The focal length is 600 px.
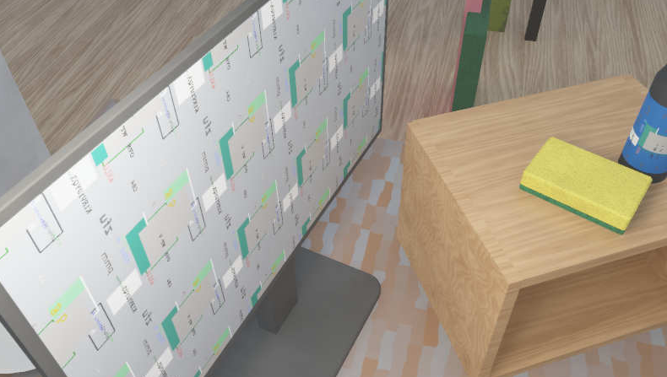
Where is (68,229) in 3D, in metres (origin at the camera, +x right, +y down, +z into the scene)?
(-0.152, 0.024, 0.345)

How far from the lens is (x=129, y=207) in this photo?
1.272 feet

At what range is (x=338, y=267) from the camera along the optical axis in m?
0.814

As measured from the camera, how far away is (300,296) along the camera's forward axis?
782 mm

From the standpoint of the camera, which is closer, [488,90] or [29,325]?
[29,325]

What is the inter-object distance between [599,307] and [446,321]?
20.1cm

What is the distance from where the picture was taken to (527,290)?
77.7 centimetres

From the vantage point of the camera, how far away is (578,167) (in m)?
0.619

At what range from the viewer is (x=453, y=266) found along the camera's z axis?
26.49 inches

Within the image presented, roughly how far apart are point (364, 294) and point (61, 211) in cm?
50.3

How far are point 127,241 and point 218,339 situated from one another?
208 mm

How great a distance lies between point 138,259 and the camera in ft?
1.363

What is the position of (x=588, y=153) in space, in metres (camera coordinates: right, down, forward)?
(0.273, -0.037, 0.633)

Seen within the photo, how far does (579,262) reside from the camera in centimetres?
56.4

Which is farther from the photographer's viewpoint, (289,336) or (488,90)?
(488,90)

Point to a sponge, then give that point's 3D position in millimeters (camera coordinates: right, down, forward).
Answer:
[585,184], at (256, -4, 601)

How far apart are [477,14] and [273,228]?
1444 millimetres
